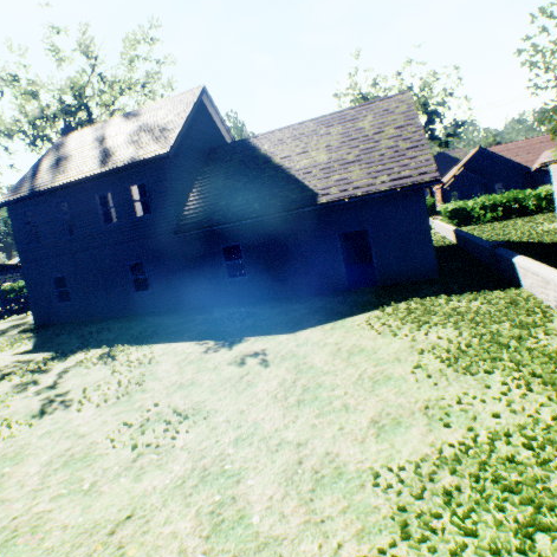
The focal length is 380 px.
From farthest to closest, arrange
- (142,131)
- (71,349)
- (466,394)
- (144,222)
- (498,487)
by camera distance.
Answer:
(142,131), (144,222), (71,349), (466,394), (498,487)

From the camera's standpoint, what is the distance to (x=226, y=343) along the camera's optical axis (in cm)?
1073

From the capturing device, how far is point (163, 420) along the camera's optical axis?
6688 millimetres

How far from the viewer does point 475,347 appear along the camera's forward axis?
763 cm

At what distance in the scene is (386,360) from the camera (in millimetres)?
7851

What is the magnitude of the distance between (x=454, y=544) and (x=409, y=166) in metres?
12.6

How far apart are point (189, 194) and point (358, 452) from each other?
599 inches

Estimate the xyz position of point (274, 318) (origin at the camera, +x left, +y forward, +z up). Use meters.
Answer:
(0.18, 12.54, -1.27)

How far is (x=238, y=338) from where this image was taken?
10986 mm

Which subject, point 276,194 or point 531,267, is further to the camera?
point 276,194

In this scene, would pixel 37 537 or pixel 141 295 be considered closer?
pixel 37 537

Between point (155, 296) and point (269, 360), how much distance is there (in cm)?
1025

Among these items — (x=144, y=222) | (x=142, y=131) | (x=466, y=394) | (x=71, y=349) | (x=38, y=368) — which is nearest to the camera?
(x=466, y=394)

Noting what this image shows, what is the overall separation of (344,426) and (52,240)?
60.7ft

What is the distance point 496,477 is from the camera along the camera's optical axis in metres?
4.39

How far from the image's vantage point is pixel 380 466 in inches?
188

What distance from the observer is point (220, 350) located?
10.2 metres

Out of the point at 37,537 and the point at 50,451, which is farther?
the point at 50,451

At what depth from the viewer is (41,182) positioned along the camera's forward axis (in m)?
18.6

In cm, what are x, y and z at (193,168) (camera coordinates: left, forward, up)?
(438, 1855, 564)

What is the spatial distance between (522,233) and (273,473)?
20.6 metres

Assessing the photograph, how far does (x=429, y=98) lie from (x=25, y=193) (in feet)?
137

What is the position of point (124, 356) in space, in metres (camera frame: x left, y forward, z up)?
(4.65, 11.15, -2.31)
